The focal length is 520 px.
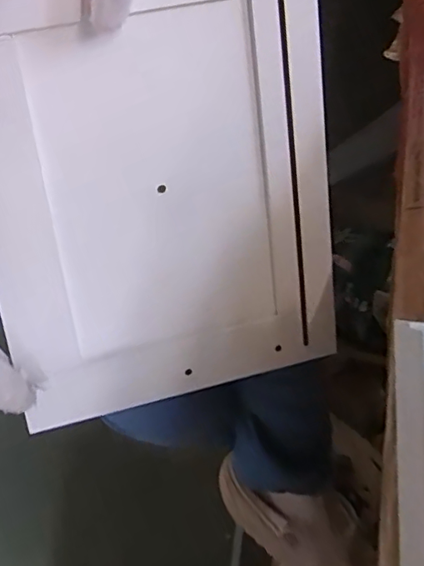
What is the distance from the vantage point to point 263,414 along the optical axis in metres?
0.565

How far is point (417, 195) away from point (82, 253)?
0.640 feet

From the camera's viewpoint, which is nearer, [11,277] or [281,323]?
[11,277]

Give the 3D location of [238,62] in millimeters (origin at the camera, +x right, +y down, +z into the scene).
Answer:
(16, -130, 294)

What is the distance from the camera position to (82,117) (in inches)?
10.98

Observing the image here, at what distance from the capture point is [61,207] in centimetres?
29.7

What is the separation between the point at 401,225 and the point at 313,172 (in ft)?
0.191

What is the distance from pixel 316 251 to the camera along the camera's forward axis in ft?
1.207

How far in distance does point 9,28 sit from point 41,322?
0.577ft

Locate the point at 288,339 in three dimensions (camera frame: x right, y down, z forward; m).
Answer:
(0.048, 0.032, 0.391)

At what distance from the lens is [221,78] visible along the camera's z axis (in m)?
0.295

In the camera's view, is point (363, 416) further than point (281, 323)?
Yes

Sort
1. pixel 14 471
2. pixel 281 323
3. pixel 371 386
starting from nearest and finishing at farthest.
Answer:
pixel 281 323, pixel 371 386, pixel 14 471

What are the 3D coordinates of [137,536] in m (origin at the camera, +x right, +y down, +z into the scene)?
(-0.144, 0.425, 1.044)

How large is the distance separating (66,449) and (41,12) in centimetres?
92.9

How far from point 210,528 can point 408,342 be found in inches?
33.54

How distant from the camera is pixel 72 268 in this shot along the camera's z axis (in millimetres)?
317

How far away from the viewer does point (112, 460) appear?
3.426ft

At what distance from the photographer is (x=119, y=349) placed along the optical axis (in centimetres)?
35.0

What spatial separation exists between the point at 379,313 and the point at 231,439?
297mm

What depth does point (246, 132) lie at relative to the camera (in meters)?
0.318

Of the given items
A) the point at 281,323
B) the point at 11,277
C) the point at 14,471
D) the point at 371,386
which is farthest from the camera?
the point at 14,471
